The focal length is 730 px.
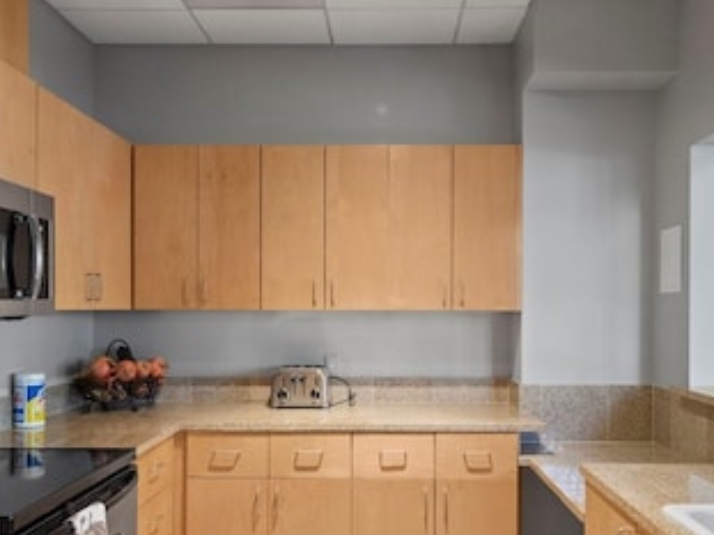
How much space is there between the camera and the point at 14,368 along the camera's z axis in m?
2.94

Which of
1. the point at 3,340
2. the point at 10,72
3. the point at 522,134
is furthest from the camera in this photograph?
the point at 522,134

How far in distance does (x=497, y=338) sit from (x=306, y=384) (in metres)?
0.98

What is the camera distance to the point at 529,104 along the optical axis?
3.34m

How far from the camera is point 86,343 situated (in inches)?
142

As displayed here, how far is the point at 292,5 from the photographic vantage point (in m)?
3.22

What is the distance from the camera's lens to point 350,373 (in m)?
3.68

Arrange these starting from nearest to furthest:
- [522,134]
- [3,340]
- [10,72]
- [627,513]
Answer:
1. [627,513]
2. [10,72]
3. [3,340]
4. [522,134]

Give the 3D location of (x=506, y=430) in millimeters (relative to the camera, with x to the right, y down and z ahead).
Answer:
(628, 687, 3005)

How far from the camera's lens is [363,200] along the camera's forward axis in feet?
11.2

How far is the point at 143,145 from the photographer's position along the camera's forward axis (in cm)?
351

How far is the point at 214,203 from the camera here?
11.3ft

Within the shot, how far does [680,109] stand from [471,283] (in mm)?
1146

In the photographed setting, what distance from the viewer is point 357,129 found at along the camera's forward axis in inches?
147

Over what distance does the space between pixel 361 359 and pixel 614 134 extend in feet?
5.29

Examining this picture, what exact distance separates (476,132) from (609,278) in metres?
1.00

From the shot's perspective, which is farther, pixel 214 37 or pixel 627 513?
pixel 214 37

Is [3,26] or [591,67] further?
[591,67]

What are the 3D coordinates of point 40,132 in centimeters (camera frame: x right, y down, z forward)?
(-104, -44, 248)

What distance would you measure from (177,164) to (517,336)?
180cm

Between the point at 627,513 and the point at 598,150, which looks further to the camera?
the point at 598,150

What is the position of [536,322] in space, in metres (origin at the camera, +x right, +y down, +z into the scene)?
(0.82, 0.26, 3.30)

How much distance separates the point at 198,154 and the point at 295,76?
67 centimetres
